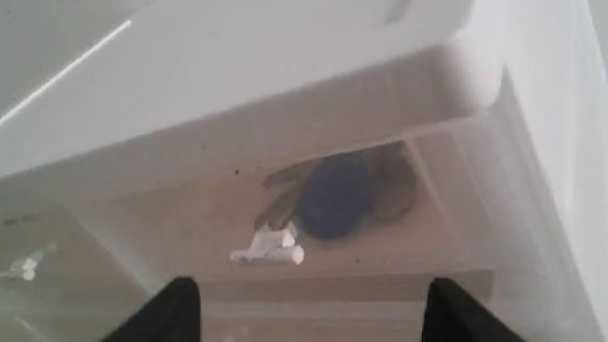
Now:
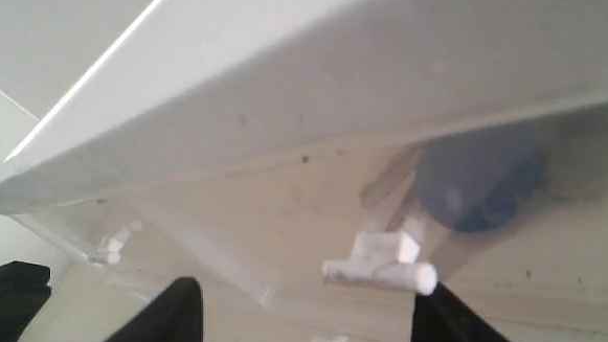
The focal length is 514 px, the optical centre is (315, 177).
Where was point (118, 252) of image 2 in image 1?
[33, 270]
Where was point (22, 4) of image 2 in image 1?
out of view
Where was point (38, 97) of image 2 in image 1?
out of view
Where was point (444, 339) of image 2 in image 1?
on the gripper
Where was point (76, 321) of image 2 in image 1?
out of view
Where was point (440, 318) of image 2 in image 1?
on the gripper
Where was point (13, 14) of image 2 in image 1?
out of view
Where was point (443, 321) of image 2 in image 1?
on the gripper
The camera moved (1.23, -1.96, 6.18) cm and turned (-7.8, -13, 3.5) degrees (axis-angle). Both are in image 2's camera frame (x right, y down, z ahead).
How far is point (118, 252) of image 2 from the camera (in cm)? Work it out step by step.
Match in image 1: (33, 270)
Lens distortion: small
Corrected for the turn = (33, 270) rotated by (7.8, 13, -3.5) degrees = (177, 206)
Parallax in x = 177 - 118 = 59 px
Pixels from centre = 177 - 315 = -138 px
Depth = (focal length * move right - pixels from centre * move ahead) / parallax = (514 * 1.23 - (-138) * 6.18) / 59 = (632.22 - (-852.84)) / 59 = 1485.06 / 59 = 25.2 cm
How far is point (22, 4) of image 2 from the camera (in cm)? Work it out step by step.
Match in image 1: out of view, so can't triangulate
Depth by eye ≈ 61.6 cm
